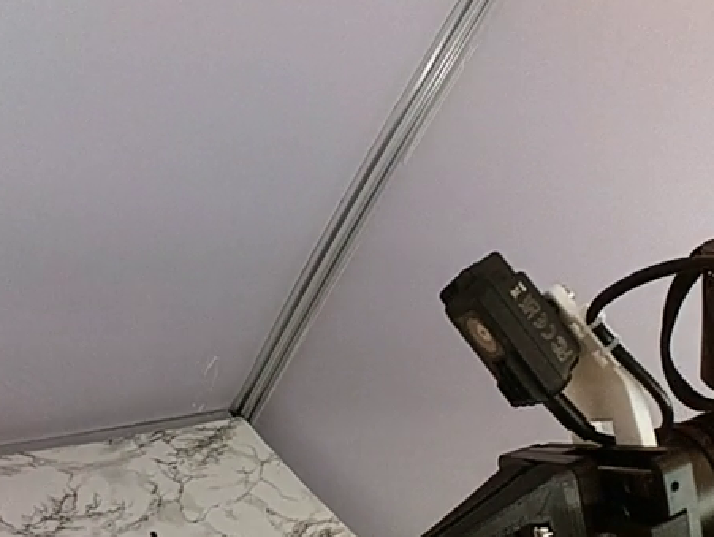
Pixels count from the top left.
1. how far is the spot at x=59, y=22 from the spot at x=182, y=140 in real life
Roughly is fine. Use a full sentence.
The segment joining the spot at x=182, y=140 and the spot at x=59, y=22 has a length of 18 cm.
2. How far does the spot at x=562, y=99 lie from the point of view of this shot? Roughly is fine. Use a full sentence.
The z-distance from the camera to the spot at x=562, y=99 is 60 cm.
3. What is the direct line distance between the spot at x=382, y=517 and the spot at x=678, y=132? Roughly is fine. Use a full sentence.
The direct distance between the spot at x=382, y=517 and the spot at x=678, y=132 works out to 62 cm.
